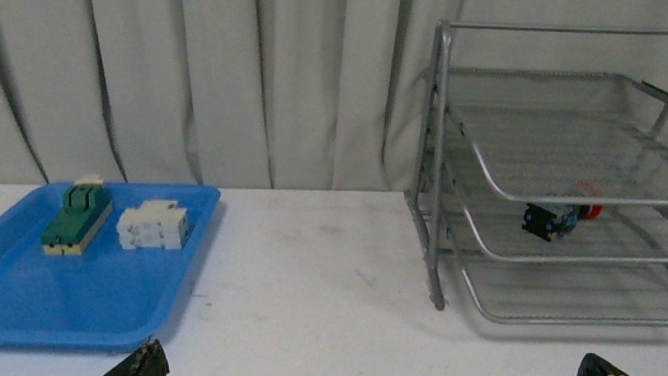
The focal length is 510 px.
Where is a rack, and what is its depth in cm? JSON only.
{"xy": [438, 184], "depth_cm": 54.9}
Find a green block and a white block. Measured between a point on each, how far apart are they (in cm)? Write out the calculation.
Green block: pixel (76, 220), depth: about 63.0 cm
White block: pixel (154, 225), depth: about 61.5 cm
Difference across the image: about 10.3 cm
Depth difference = 63.0 - 61.5 = 1.5 cm
Total distance = sqrt(difference across the image^2 + depth difference^2) = sqrt(10.3^2 + 1.5^2) = 10.4 cm
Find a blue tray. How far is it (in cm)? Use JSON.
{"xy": [26, 297], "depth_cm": 54.4}
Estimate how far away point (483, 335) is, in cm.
50.3
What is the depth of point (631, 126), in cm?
65.4
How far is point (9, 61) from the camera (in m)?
0.669
